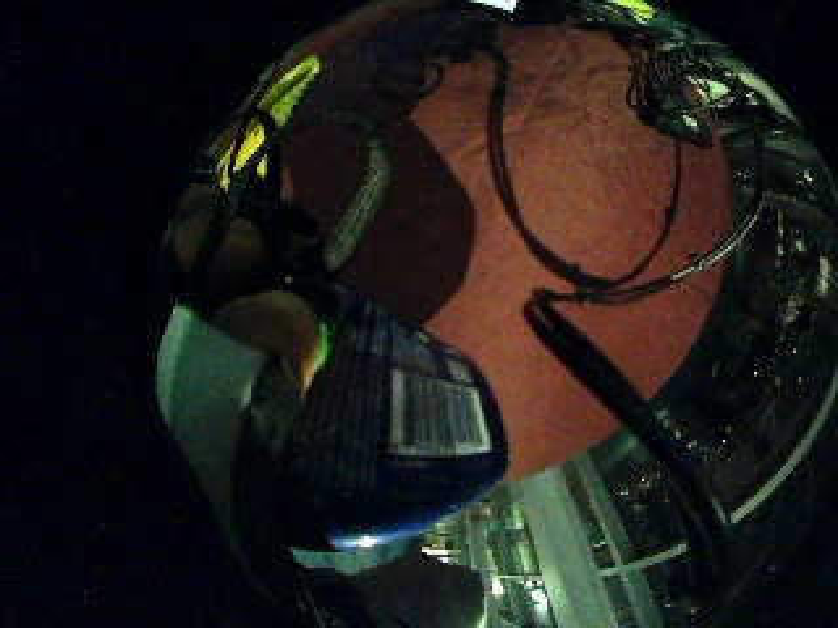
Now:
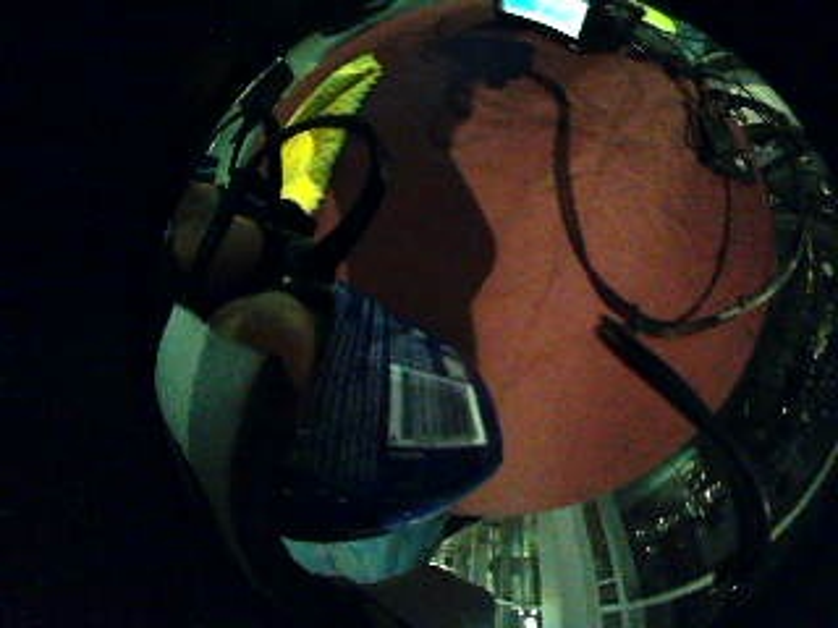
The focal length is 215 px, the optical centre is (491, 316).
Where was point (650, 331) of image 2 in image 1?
[594, 289]
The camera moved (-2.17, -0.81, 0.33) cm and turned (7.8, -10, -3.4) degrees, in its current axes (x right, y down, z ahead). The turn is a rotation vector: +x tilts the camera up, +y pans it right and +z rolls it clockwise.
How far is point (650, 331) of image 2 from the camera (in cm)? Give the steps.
Match in image 1: (594, 289)
Lens distortion: too large to triangulate
Depth: about 16.9 cm
